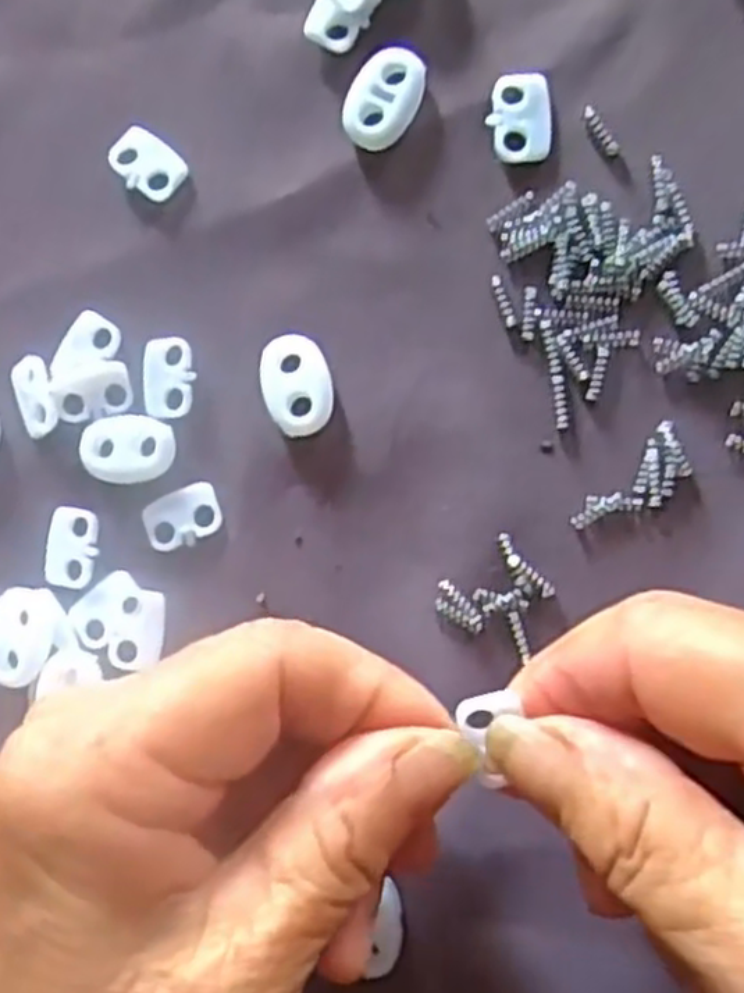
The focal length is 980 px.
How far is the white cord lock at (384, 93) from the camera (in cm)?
22.1
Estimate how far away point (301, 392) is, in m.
0.220
